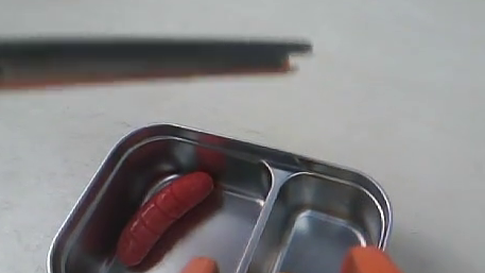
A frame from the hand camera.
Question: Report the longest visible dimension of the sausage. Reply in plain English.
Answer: I'd guess 94 millimetres.

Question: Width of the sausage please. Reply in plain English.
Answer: About 26 millimetres.

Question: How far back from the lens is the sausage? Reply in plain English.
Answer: It's about 429 millimetres away.

